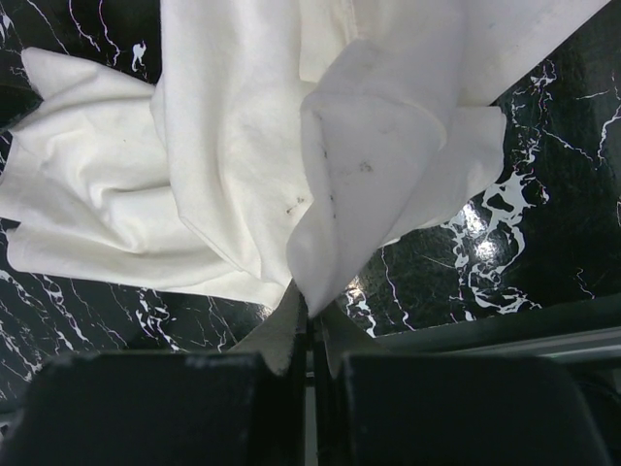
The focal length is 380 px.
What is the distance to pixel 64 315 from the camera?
1.462 feet

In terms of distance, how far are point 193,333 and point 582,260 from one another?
349 millimetres

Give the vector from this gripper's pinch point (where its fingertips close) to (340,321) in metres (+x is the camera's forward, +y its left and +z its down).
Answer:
(-0.050, -0.008, 0.003)

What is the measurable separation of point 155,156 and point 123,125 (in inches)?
1.31

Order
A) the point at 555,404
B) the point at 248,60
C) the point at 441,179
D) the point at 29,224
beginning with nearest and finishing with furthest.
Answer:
the point at 555,404 < the point at 441,179 < the point at 248,60 < the point at 29,224

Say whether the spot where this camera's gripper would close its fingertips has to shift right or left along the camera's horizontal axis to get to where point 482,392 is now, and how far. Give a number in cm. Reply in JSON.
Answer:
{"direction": "right", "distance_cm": 1.6}

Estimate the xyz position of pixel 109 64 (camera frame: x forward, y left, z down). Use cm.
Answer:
(29.7, 16.2, -13.6)

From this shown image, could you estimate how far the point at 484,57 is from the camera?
0.224 meters

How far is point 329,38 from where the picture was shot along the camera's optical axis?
22.5 centimetres

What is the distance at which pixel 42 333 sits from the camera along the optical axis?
1.553ft

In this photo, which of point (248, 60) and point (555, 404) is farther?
point (248, 60)

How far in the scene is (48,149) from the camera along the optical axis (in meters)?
0.330

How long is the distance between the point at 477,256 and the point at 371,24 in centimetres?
17.3

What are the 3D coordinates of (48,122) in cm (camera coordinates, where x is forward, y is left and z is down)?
(31.2, 22.1, -9.5)

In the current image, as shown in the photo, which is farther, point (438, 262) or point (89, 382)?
point (438, 262)

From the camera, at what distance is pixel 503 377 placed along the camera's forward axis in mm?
33

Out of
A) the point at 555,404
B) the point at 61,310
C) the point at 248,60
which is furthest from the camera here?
the point at 61,310

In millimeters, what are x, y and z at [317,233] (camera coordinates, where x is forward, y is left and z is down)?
(133, -1, -1)

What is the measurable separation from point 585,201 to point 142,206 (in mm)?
334

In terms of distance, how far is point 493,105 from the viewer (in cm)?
23.5

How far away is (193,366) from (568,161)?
270mm

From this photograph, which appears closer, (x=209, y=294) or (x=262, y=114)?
(x=262, y=114)

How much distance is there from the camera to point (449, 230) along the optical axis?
275 mm

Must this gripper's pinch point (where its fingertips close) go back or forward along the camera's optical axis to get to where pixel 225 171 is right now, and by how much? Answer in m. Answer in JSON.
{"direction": "forward", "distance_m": 0.122}

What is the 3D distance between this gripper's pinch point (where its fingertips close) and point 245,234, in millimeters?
146

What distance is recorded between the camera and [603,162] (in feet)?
0.756

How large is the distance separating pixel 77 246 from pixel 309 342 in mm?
356
